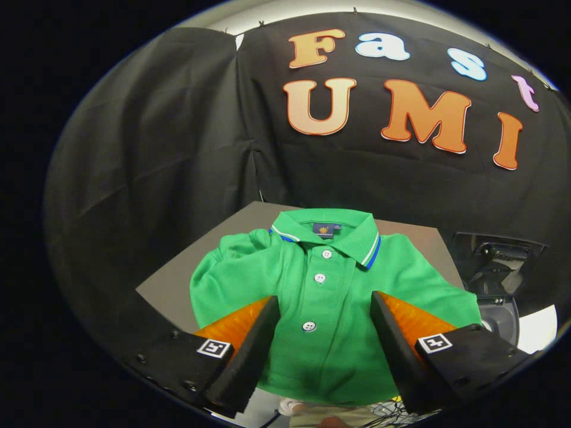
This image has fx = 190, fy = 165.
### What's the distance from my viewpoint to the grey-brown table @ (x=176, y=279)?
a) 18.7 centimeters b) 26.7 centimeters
b)

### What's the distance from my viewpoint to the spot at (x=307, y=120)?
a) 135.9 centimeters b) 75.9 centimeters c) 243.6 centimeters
b)

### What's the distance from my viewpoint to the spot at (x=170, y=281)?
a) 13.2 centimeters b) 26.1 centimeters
b)

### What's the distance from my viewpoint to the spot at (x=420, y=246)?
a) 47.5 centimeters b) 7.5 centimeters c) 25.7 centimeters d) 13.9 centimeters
c)

